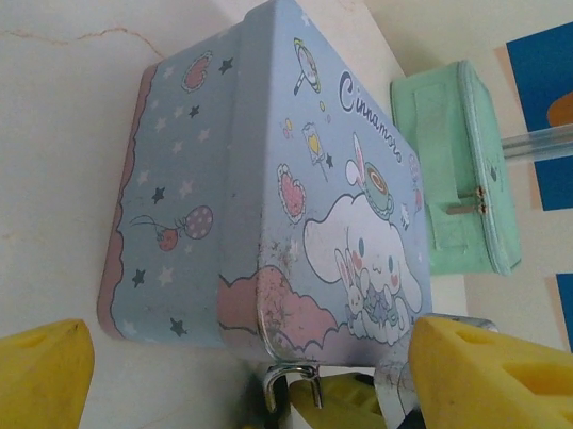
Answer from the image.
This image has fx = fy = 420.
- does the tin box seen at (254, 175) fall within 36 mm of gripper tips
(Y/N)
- N
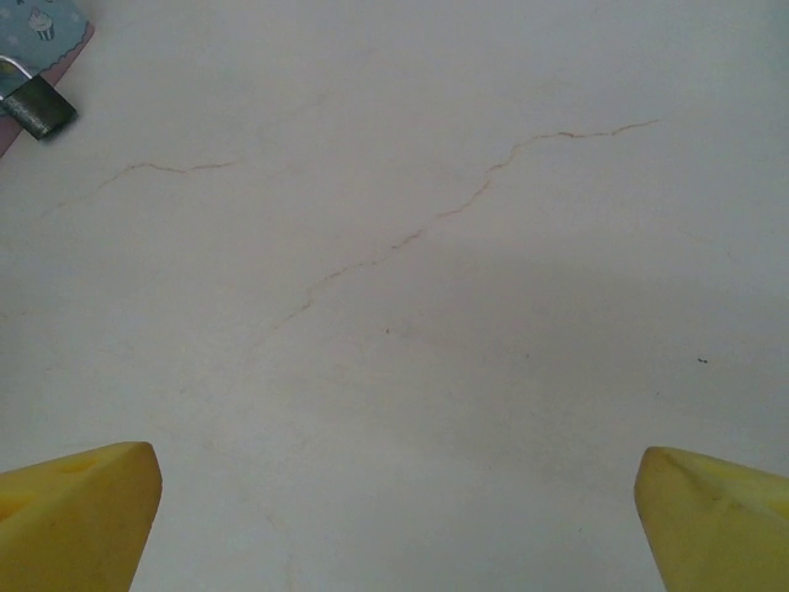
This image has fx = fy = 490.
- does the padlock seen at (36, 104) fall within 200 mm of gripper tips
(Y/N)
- N
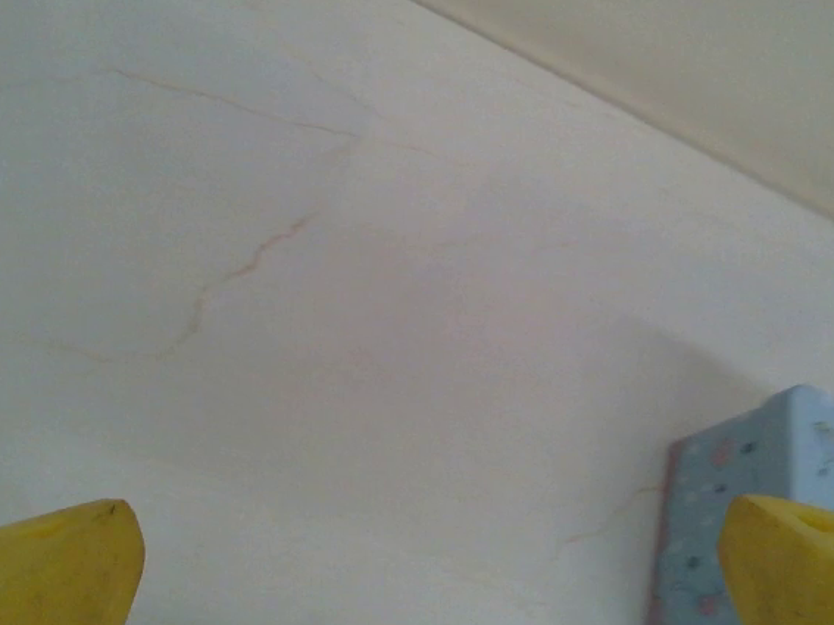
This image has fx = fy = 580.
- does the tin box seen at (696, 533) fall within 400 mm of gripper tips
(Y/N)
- Y
